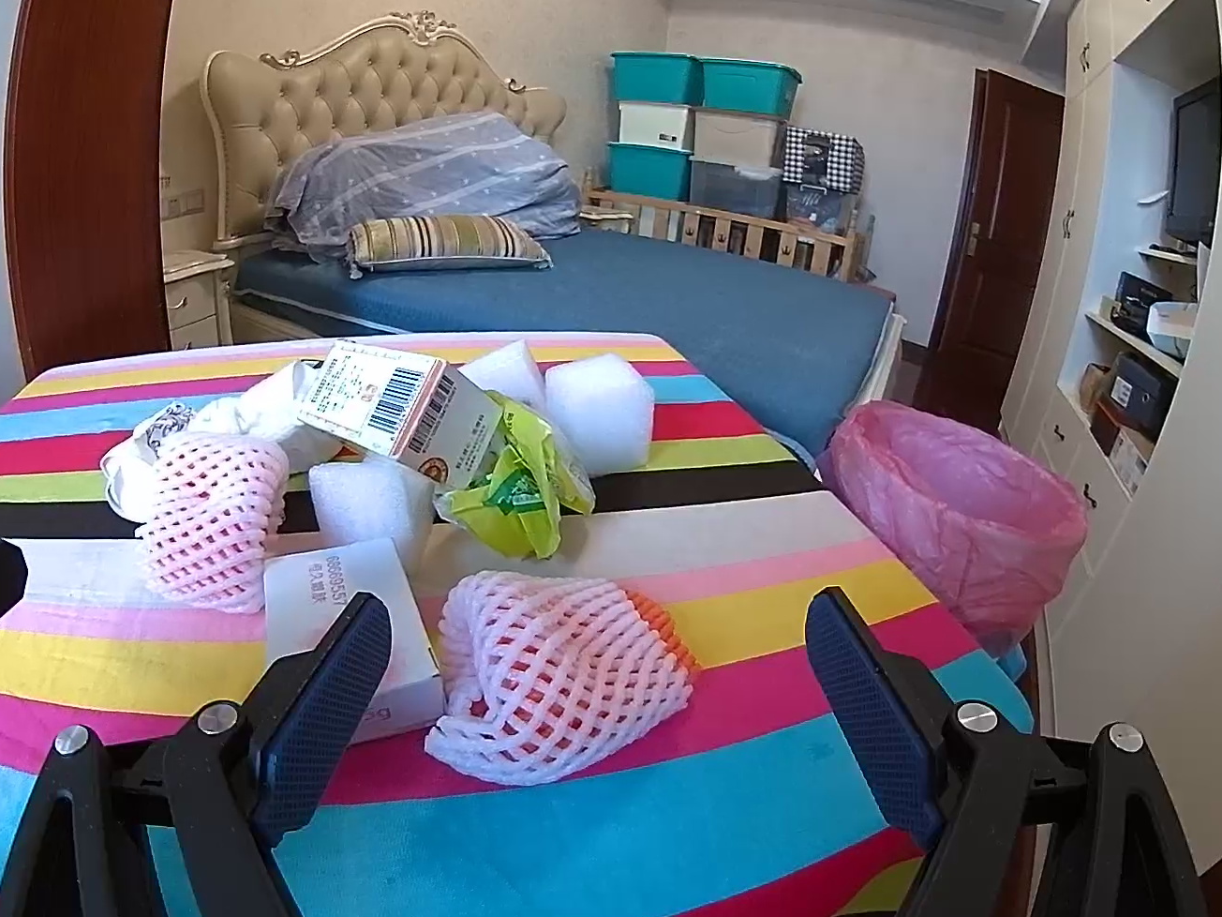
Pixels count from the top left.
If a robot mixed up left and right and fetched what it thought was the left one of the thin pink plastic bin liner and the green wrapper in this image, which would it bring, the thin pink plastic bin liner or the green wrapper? The thin pink plastic bin liner.
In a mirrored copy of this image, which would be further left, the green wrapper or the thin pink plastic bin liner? The thin pink plastic bin liner.
